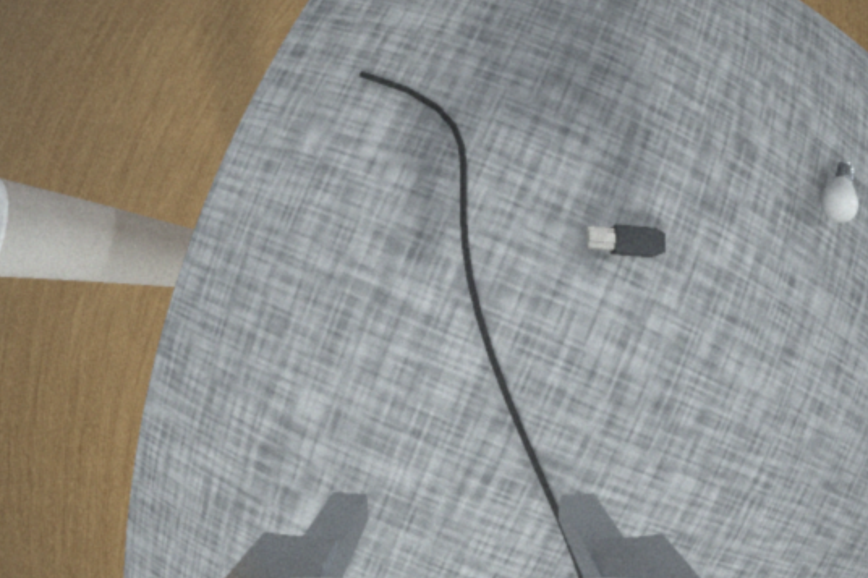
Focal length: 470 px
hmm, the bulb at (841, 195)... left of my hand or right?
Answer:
I'm going with right.
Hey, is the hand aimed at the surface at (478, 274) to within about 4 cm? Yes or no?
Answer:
No
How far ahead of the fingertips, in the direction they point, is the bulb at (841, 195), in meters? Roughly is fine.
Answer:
0.07 m more.
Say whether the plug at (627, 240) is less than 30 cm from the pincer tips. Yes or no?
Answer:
Yes
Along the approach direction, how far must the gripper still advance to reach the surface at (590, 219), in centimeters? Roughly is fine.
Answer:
Something like 10 cm.
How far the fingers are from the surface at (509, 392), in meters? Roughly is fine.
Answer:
I estimate 0.11 m.
